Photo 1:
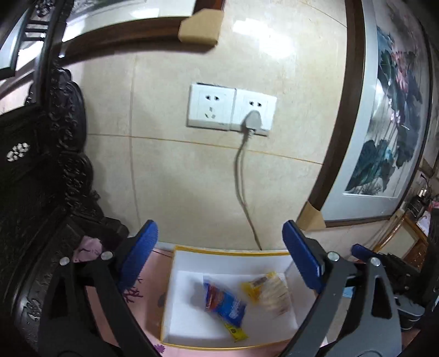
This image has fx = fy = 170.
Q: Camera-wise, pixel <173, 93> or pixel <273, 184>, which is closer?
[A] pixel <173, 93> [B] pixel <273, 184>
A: A
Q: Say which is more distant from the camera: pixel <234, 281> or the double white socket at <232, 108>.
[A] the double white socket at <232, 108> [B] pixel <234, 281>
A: B
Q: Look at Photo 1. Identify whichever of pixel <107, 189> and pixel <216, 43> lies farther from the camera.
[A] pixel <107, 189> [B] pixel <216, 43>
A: A
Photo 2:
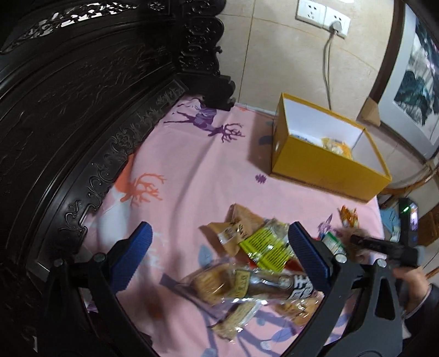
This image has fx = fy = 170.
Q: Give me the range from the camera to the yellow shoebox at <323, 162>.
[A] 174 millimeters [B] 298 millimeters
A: B
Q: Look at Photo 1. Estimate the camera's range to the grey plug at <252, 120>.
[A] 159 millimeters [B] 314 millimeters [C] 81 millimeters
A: B
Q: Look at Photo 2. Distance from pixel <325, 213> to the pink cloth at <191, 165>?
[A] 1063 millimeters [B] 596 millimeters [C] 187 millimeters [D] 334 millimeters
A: D
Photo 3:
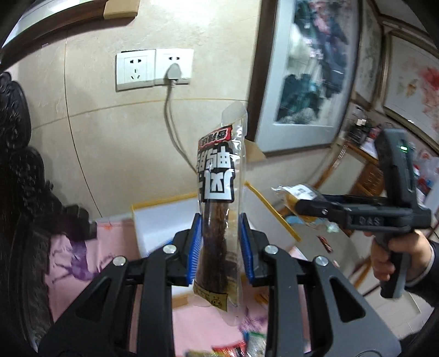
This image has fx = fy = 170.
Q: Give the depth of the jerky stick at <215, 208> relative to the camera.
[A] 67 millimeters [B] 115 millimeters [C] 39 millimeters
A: B
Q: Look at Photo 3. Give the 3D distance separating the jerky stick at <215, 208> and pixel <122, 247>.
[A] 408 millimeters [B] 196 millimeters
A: A
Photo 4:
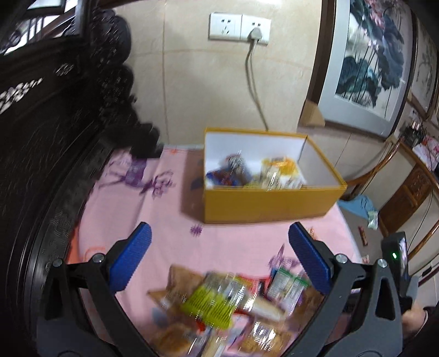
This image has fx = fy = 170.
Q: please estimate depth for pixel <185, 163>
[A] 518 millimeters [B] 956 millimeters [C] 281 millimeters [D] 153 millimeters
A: A
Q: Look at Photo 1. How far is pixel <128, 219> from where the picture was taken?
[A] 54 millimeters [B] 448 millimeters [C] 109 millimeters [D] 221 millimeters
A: B
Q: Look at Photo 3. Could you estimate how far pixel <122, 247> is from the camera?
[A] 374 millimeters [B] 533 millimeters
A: A
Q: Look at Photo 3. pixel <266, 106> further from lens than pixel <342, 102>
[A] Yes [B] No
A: B
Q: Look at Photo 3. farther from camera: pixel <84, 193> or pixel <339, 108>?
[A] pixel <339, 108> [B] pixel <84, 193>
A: A
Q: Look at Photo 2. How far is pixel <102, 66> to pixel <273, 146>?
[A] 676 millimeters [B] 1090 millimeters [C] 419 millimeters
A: C
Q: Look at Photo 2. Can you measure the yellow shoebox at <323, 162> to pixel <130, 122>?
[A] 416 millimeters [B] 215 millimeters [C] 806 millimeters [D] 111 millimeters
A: A
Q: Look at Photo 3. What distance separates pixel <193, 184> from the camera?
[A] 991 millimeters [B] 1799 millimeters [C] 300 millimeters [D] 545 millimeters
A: D
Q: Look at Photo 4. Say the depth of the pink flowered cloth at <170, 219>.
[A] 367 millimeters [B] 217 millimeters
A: A
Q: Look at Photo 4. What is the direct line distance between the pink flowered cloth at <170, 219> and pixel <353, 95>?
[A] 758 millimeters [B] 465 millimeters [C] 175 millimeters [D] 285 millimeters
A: A
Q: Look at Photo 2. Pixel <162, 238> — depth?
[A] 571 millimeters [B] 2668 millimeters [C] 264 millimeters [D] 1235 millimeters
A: C
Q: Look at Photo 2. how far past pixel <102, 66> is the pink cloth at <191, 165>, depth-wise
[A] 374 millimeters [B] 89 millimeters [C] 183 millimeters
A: C
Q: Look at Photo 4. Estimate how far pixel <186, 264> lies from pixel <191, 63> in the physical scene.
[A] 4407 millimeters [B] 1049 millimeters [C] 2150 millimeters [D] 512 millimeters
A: D
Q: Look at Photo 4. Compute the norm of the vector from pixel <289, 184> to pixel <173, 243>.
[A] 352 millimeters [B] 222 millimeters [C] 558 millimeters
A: A
